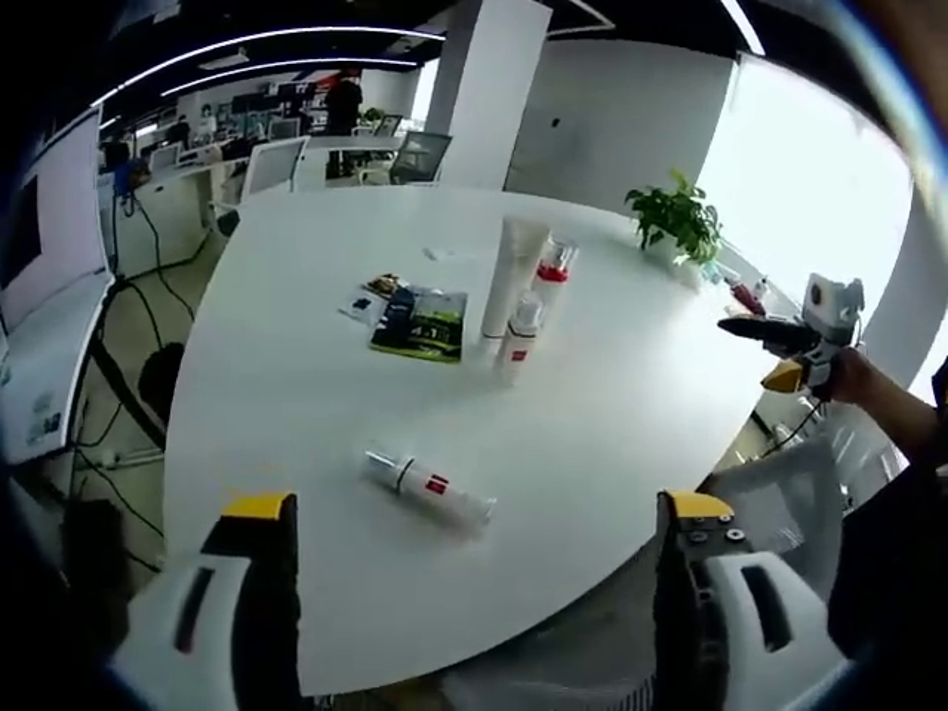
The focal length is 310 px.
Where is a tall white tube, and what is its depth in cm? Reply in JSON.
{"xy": [525, 237], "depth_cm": 30.9}
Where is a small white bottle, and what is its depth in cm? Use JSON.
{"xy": [525, 325], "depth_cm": 32.0}
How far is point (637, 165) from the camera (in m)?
2.160
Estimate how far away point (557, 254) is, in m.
0.343
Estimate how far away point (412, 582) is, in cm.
19.9
